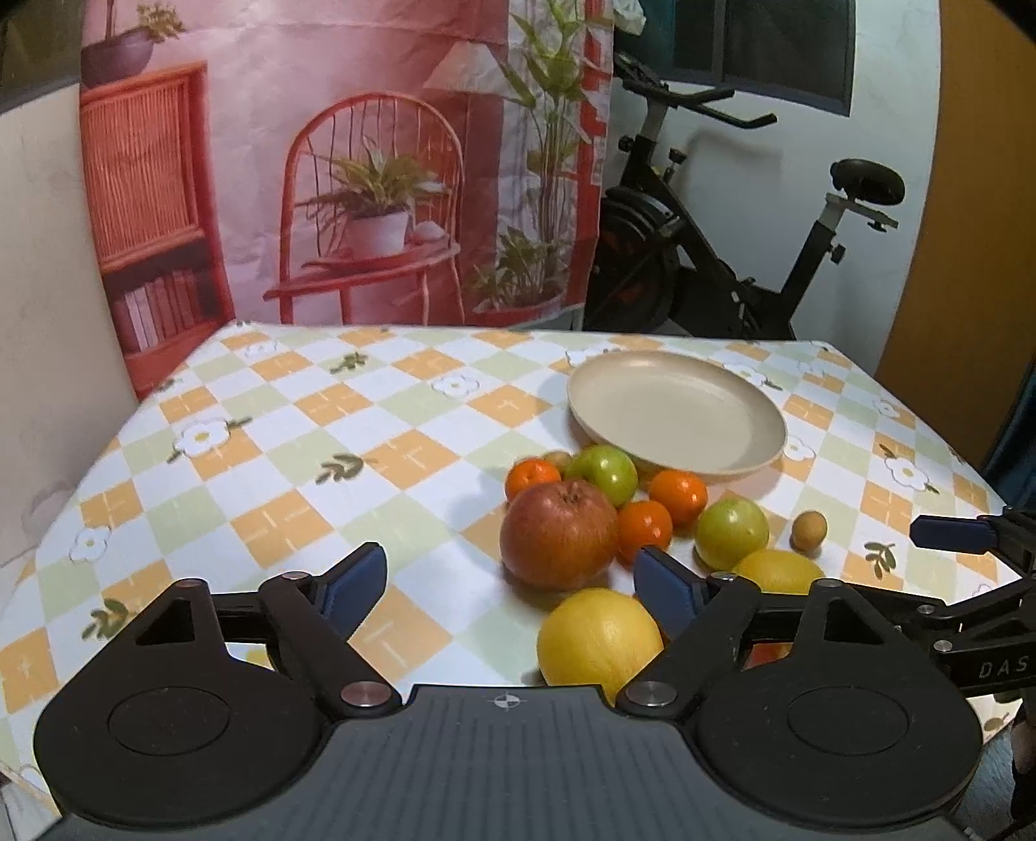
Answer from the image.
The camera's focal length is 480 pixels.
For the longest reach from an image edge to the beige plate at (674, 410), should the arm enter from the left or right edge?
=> Left.
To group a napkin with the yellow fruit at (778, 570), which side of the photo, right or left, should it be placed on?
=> Right.
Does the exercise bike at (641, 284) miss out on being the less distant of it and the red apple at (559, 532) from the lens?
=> Yes.
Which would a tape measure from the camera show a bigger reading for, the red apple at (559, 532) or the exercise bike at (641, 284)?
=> The exercise bike.
